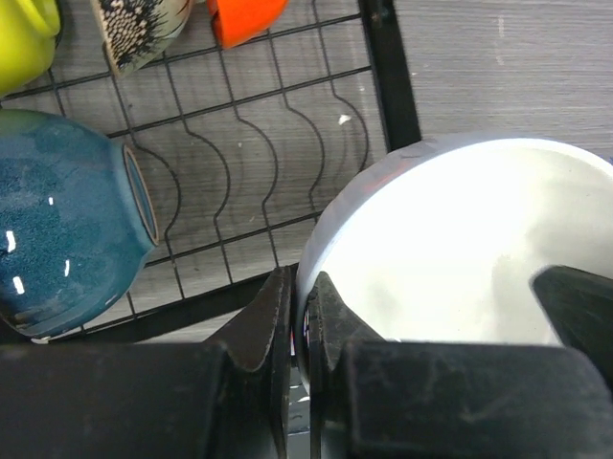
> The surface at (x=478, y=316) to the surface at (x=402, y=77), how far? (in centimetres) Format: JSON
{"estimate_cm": 16.6}
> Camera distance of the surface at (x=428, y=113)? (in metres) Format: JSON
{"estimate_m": 0.336}
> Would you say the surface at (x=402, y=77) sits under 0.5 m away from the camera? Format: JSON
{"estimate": true}
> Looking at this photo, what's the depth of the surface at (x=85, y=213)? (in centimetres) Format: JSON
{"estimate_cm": 18.3}
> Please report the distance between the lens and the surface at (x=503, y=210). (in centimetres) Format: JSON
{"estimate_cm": 15.4}
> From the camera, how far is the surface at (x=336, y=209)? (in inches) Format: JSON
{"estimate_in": 4.9}
